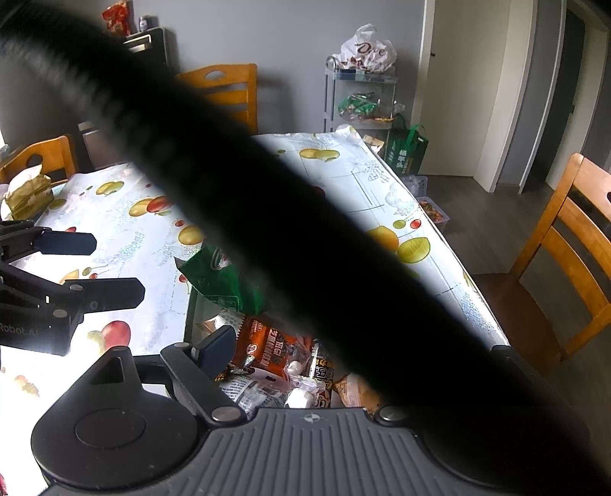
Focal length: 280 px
Tell me if the surface at 119,178 is nearer to the camera than 0.3 m. (yes/no) Answer: No
I want to know how far the surface at 175,283 is from the camera. Answer: 0.344 m
How far is the surface at 83,370 from the surface at 175,283? Answer: 0.176 m
Estimate depth: the surface at 88,234. Answer: 0.188 m
i need the depth for the surface at 83,370 Answer: 0.242 m
Along the camera's depth axis, how much farther is the surface at 467,189 than the surface at 537,313? Answer: 1.294 m
